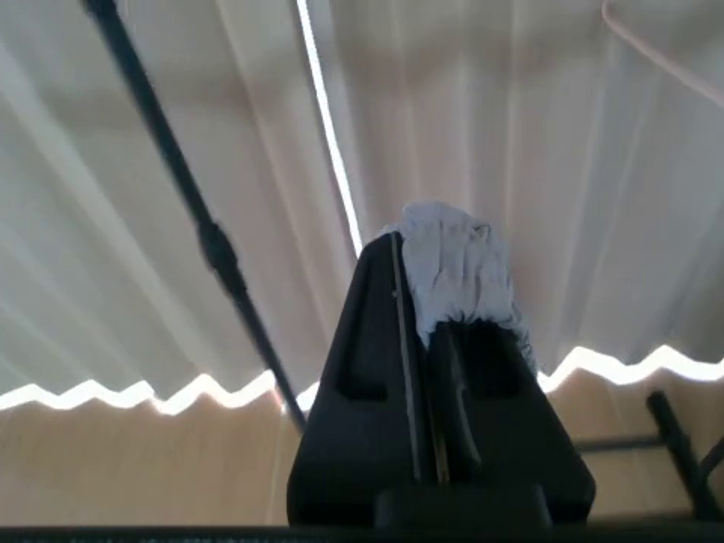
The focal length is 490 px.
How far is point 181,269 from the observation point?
3.185ft

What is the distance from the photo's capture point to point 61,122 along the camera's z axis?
72.4 centimetres

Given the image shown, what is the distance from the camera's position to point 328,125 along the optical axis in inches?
28.08

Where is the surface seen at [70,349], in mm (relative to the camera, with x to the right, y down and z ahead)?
(-710, 189, 1205)

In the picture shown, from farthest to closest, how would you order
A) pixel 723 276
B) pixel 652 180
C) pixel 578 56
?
pixel 723 276, pixel 652 180, pixel 578 56

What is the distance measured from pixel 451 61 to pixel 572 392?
2.884ft

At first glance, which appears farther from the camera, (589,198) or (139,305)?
(139,305)

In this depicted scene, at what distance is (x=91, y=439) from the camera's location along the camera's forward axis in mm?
1319

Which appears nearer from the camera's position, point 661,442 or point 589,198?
point 589,198

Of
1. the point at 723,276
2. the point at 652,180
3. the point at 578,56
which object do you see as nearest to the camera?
the point at 578,56

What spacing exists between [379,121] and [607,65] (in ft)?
1.044

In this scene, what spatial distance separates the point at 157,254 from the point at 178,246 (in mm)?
44

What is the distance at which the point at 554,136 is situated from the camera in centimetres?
73.6

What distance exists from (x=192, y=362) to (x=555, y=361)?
0.889m

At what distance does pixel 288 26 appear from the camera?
61.5 cm

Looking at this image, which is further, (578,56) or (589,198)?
(589,198)

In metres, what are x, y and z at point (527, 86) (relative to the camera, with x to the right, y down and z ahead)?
(0.233, -0.262, 0.687)

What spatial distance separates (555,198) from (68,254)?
90.5 cm

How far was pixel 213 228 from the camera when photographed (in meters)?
0.470

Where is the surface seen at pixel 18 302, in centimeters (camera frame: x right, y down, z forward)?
(-74.0, 6.7, 107.0)

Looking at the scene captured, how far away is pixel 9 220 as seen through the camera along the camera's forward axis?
88.6 centimetres

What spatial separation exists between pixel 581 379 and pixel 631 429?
0.153m

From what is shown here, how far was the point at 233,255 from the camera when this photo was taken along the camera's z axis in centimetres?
49.8
